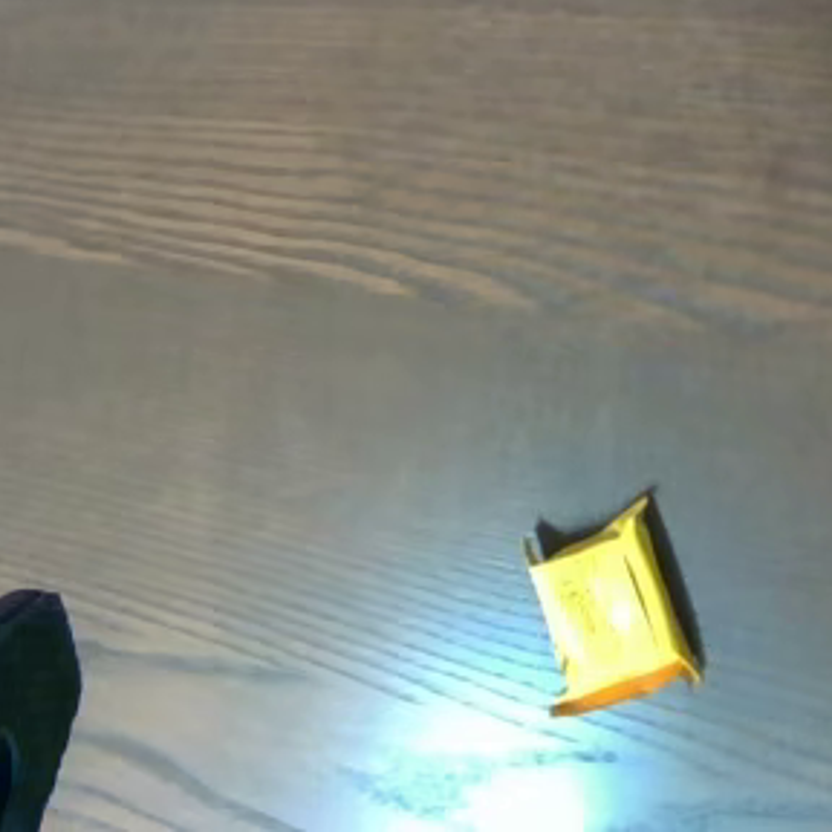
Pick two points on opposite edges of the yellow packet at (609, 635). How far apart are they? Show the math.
Physical size ~ 6.3 cm
Endpoints: (582, 541), (627, 697)
Size in pixels = sqrt((627 - 582)**2 + (697 - 541)**2) = 162 px
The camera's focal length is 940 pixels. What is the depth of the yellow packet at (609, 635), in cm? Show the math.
Distance = focal length * physical size / size in pixels = 940 * 6.3 / 162 = 36.6 cm
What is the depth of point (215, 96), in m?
0.488
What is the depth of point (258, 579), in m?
0.444
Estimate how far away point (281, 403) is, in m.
0.453
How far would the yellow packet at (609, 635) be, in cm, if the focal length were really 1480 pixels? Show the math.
Distance = focal length * physical size / size in pixels = 1480 * 6.3 / 162 = 57.6 cm
